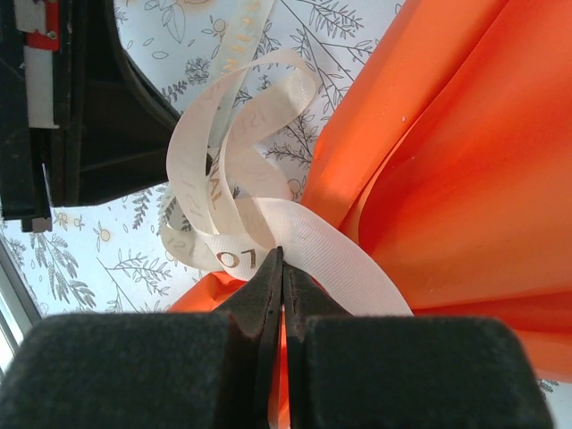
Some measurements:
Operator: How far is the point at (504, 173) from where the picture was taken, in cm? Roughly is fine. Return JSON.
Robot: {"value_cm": 16}
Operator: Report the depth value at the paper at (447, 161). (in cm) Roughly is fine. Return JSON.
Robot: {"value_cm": 18}
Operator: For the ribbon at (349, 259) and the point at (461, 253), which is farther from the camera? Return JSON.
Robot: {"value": "point at (461, 253)"}
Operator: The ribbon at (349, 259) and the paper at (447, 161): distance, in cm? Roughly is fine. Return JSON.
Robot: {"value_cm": 9}
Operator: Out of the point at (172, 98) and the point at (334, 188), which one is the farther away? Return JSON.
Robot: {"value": "point at (172, 98)"}
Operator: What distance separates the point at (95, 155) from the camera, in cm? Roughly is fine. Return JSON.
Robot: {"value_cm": 16}
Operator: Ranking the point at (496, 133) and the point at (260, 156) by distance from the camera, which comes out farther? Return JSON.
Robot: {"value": "point at (260, 156)"}
